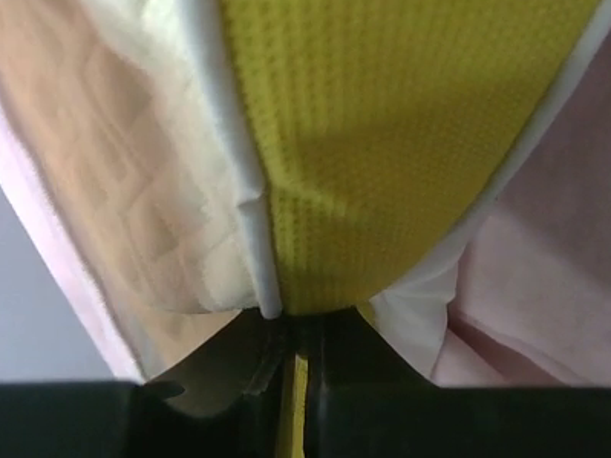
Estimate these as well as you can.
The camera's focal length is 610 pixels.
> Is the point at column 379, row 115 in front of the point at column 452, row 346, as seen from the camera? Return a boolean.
true
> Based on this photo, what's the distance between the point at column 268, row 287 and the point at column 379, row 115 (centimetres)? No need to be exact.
The vector from the point at column 268, row 287 to the point at column 379, row 115 has a length of 4cm.
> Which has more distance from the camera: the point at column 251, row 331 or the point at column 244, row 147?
Between the point at column 244, row 147 and the point at column 251, row 331, the object deeper in the scene is the point at column 251, row 331.
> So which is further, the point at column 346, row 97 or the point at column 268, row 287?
Looking at the point at column 346, row 97 and the point at column 268, row 287, the one further back is the point at column 268, row 287.
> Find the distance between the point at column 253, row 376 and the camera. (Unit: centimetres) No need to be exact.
The distance from the camera to the point at column 253, row 376 is 8cm.
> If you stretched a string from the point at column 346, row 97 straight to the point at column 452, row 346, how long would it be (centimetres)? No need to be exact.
The segment joining the point at column 346, row 97 and the point at column 452, row 346 has a length of 13cm.
